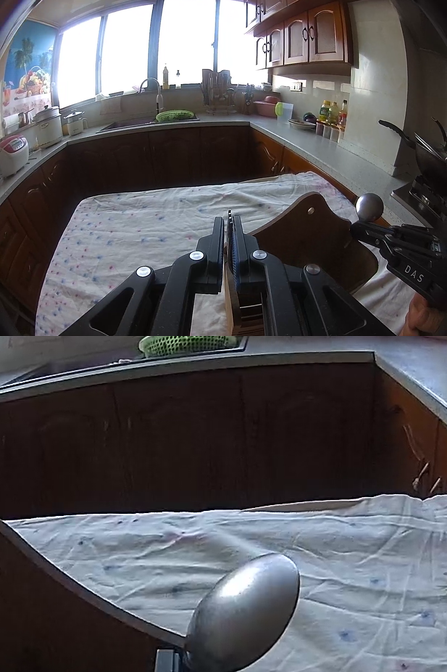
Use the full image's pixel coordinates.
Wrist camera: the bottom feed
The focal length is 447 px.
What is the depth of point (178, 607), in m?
0.361
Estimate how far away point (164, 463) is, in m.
1.267
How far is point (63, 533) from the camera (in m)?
0.490
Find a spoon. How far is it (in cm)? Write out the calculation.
Location: (244, 616)
Endpoints: (212, 587), (273, 645)
Apparent span = √((273 − 212)² + (645 − 587)²) = 84 px
True span ≈ 2.1 cm
Distance = focal length × true span ÷ apparent span = 447 × 2.1 ÷ 84 = 11.2 cm
